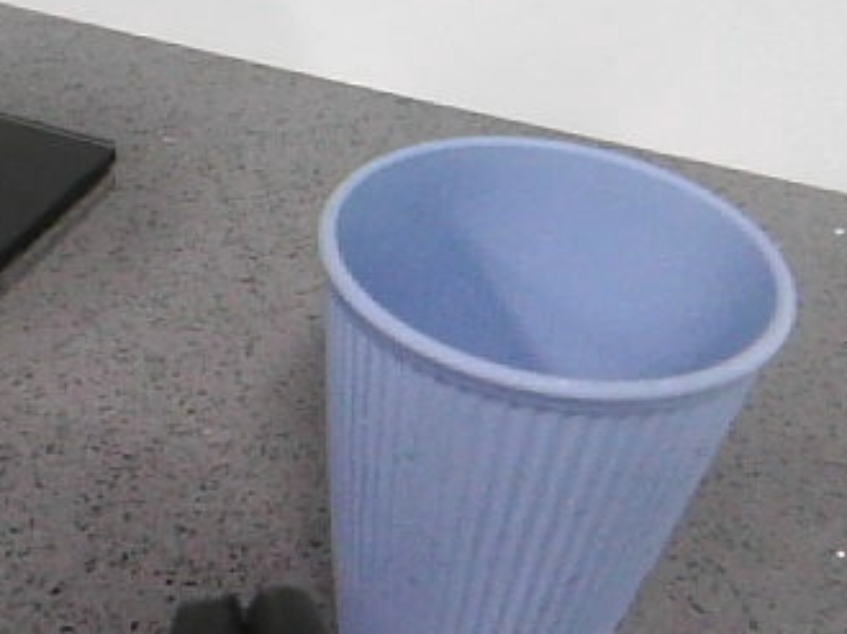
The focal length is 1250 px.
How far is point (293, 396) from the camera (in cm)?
36.0
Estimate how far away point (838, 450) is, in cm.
35.3
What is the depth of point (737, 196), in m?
0.460
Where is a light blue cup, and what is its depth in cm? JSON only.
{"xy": [560, 322], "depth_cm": 27.2}
